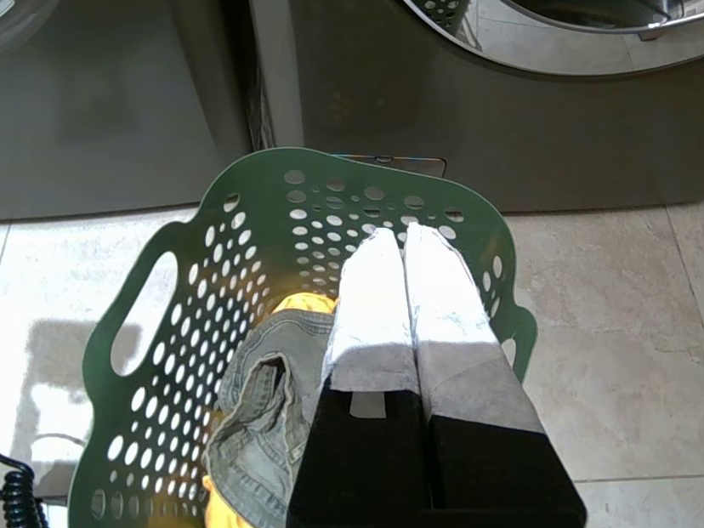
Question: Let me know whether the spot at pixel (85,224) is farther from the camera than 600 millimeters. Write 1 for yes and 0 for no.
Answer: 1

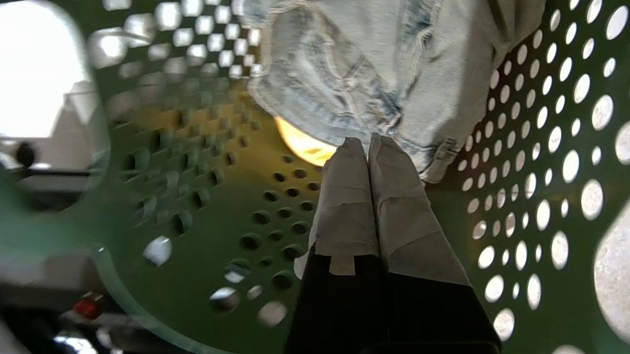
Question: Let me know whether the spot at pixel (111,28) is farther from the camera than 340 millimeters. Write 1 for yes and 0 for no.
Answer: 0

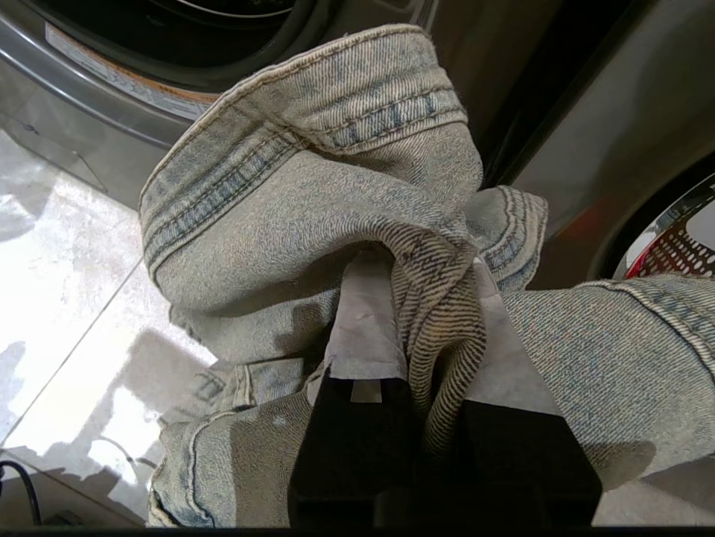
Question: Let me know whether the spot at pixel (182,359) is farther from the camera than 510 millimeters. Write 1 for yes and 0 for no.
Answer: 1

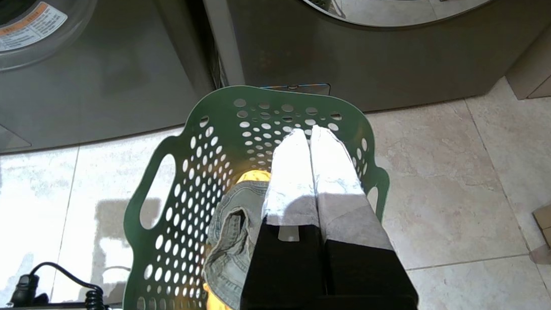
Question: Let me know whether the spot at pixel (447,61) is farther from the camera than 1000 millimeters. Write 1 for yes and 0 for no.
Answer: 0

